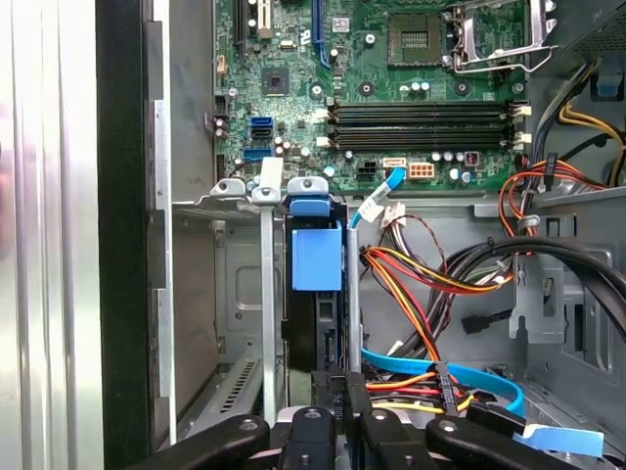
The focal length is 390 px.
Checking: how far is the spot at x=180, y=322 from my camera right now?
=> ~22.9 cm.
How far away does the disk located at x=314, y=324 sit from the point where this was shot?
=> ~17.0 cm.
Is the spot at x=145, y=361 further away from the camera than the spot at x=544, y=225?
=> No.
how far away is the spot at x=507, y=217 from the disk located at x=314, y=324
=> ~20.7 cm.
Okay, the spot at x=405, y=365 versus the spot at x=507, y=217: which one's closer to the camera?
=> The spot at x=405, y=365.
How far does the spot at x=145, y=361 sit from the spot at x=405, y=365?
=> ~13.2 cm.
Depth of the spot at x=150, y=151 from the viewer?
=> ~15.5 cm.
